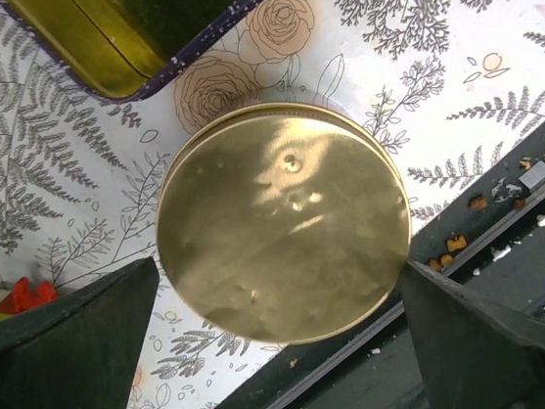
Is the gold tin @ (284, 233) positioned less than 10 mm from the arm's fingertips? no
